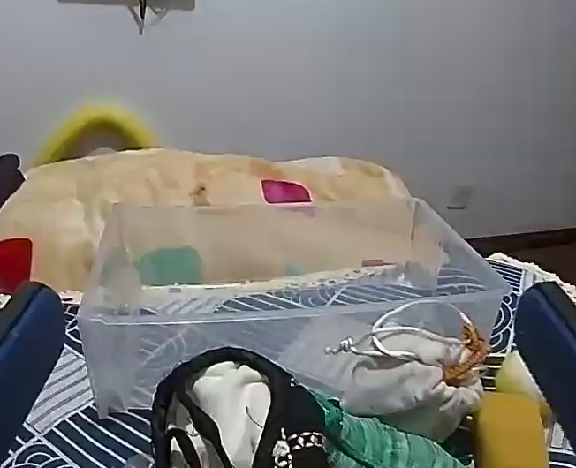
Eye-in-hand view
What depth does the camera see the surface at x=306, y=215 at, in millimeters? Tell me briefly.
The camera sees the surface at x=306, y=215 at a depth of 451mm.
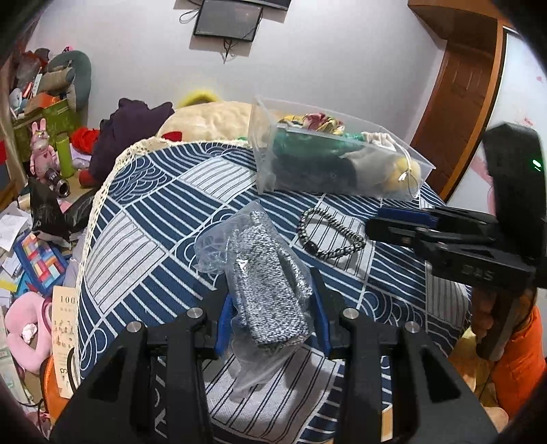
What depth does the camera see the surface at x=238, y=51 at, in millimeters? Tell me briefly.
The camera sees the surface at x=238, y=51 at a depth of 1059mm.
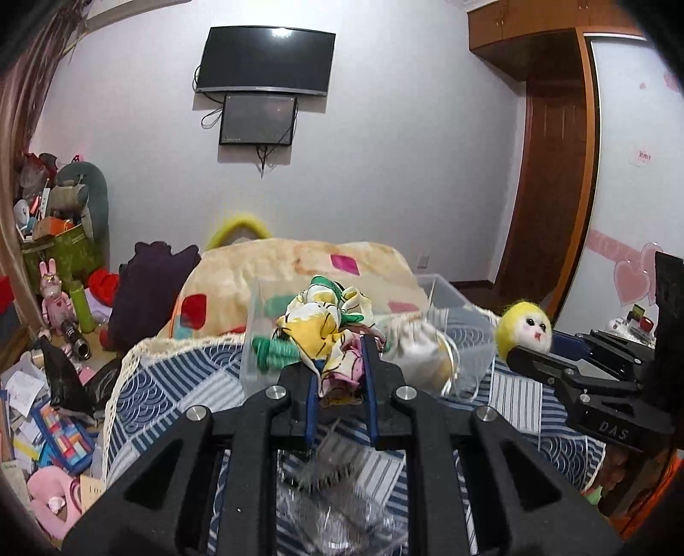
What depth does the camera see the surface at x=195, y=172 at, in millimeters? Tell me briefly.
The camera sees the surface at x=195, y=172 at a depth of 1214mm.
